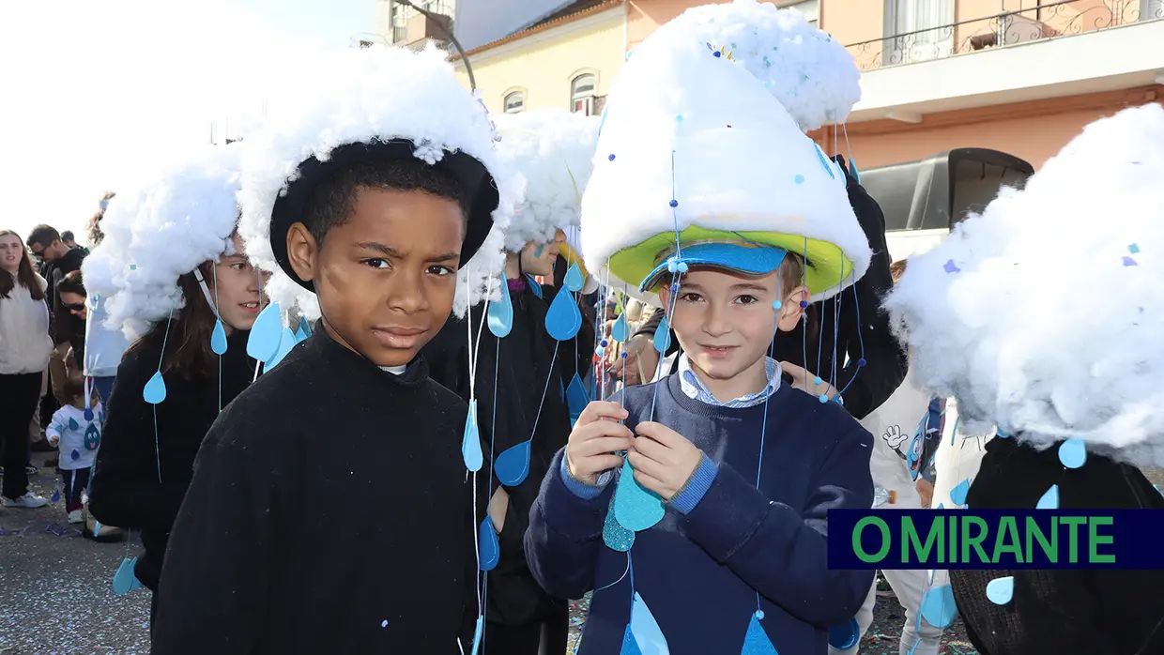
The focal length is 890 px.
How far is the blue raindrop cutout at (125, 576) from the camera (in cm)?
248.2
